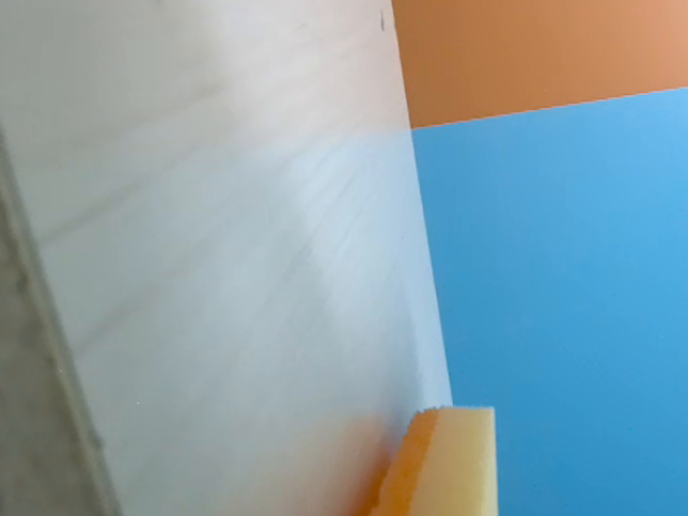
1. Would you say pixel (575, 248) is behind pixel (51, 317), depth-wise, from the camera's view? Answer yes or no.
yes
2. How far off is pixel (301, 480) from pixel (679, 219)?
Around 12.2 in.
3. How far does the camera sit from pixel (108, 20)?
Pixel (108, 20) sits about 3.1 in away.
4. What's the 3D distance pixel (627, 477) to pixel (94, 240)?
approx 18.4 in
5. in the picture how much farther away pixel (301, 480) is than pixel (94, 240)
Around 1.8 in deeper.
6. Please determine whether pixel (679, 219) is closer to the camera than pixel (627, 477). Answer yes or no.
yes
